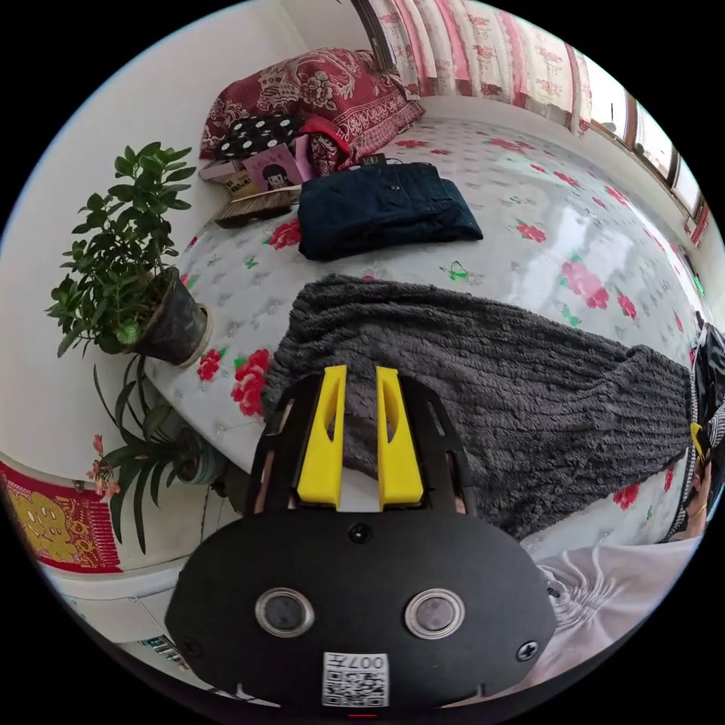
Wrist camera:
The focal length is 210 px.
Query: Camera-wise, the folded navy garment near x=385, y=208 or the spot near x=482, y=401, which is closer?
Result: The spot near x=482, y=401
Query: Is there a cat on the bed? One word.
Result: No
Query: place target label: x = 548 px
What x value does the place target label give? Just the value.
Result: 548 px
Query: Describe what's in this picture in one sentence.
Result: A black gripper with yellow fingers is held over a bed with a floral cover, where a dark gray textured cloth and folded dark blue clothing lie, with potted plants to the left.
Query: Check if the surface at x=442, y=529 is closer to camera than the surface at x=477, y=466. Write 1 for yes and 0 for no.
Result: 1
Query: depth of the surface at x=523, y=435
Result: 194 millimeters
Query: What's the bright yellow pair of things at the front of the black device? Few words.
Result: Gripper fingers
